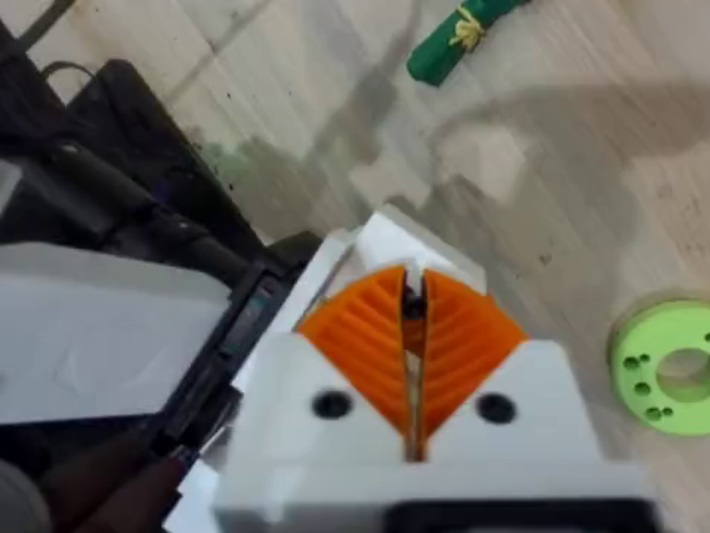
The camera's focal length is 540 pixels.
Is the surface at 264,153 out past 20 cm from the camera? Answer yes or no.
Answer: Yes
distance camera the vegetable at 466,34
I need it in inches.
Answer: Close to 12.5 in.
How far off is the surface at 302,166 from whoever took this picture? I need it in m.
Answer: It's 0.396 m away.
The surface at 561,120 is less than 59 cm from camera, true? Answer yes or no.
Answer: Yes
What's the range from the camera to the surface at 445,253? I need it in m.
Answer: Somewhere near 0.212 m.
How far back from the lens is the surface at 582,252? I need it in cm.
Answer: It's about 34.8 cm away.
